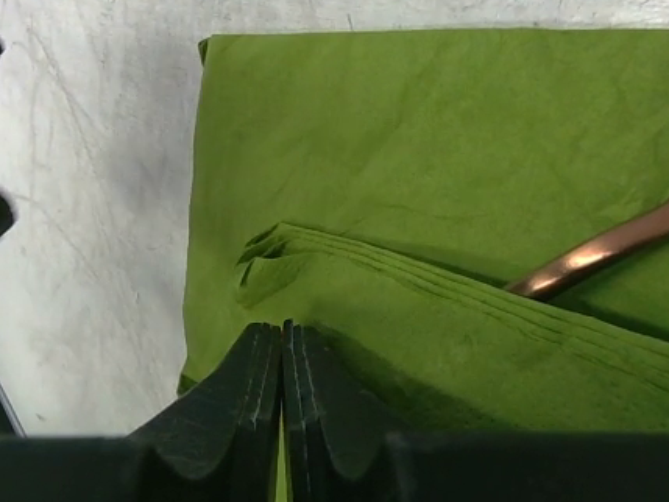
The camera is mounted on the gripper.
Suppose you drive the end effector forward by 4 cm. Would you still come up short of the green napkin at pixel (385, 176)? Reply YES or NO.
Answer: NO
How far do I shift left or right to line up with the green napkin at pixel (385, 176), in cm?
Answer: right by 2.5 cm
